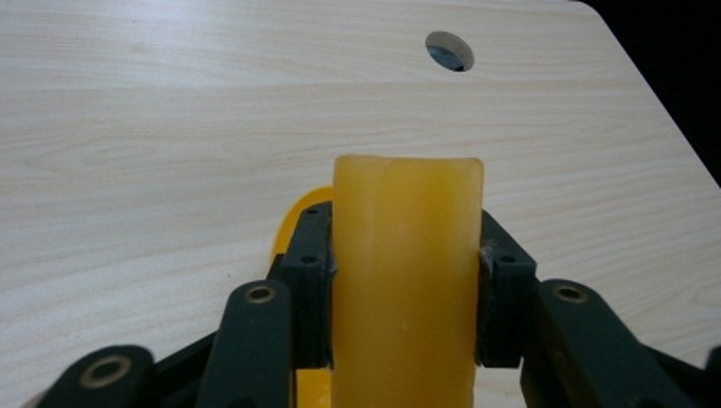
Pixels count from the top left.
camera-to-pixel (x=707, y=291) distance (cm) ... 31
point-to-point distance pixel (x=301, y=23)–pixel (x=525, y=335) (cm) ... 29
lens-to-pixel (x=144, y=168) distance (cm) ... 21
relative depth pixel (x=301, y=23) wrt pixel (x=525, y=335) (cm) ... 22
pixel (x=156, y=109)/pixel (x=350, y=398) farther from lens ... pixel (x=156, y=109)
pixel (x=350, y=398) → pixel (x=14, y=184) length (cm) ... 21
lens-to-pixel (x=14, y=184) distance (cm) ... 19
